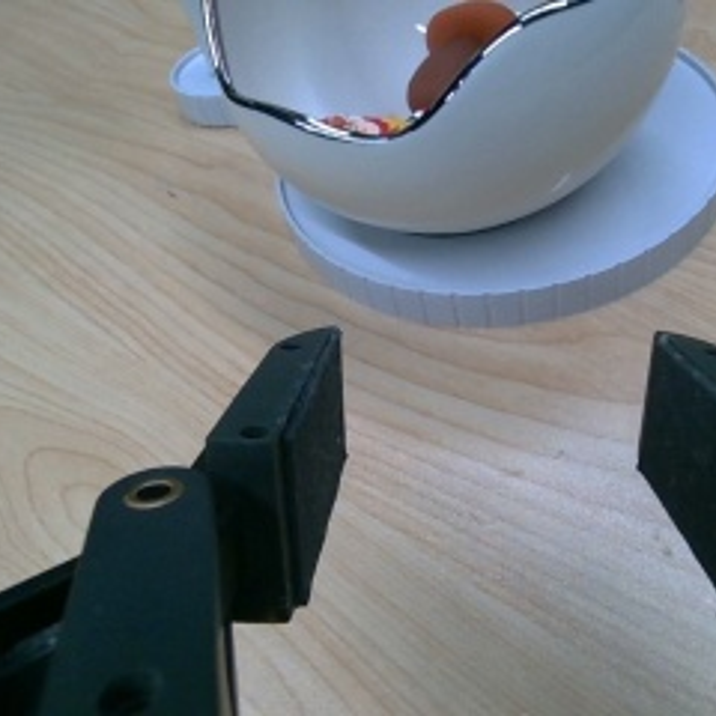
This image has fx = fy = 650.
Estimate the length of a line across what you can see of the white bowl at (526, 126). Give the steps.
Real size ≈ 10.7 cm
Edge pixels: (237, 116), (642, 116)
Apparent size = 642 − 237 = 405 px
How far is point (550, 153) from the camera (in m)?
0.16
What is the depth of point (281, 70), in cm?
21.1
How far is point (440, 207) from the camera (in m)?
0.17
